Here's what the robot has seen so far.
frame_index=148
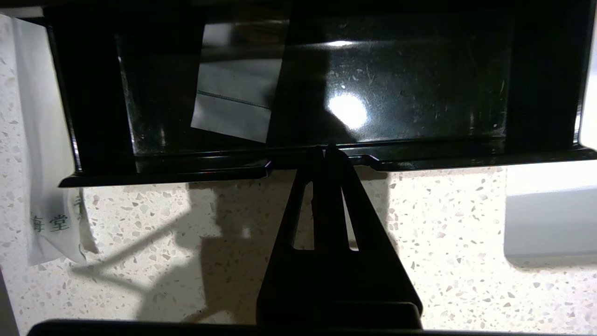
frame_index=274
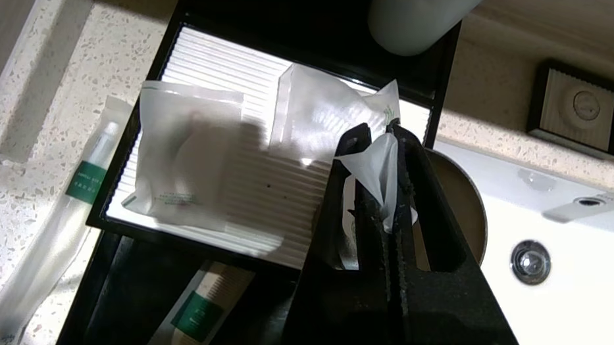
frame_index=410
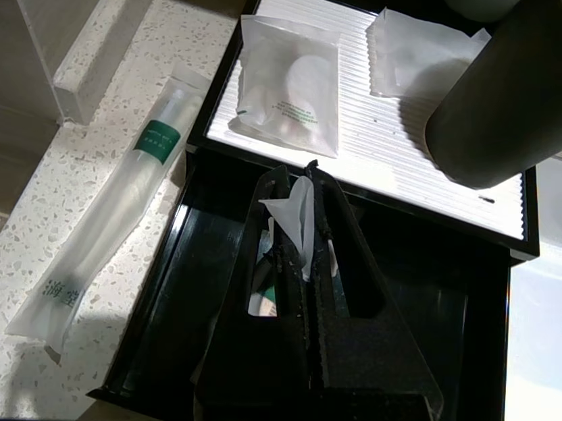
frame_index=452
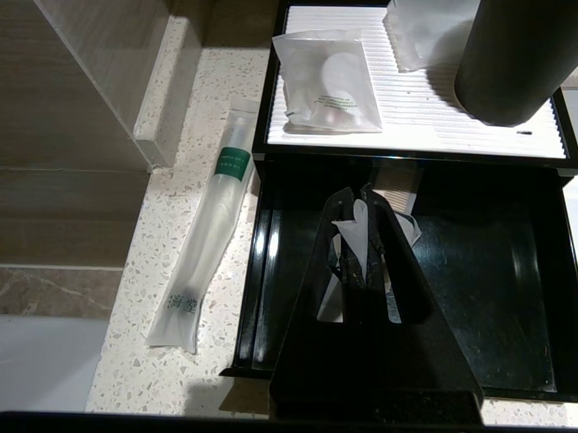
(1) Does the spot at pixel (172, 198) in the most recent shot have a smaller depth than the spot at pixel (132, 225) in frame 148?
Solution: No
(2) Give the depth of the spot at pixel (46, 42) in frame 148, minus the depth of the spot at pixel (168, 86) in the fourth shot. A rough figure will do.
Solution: -18 cm
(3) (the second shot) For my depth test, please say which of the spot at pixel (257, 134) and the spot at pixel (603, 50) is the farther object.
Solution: The spot at pixel (603, 50)
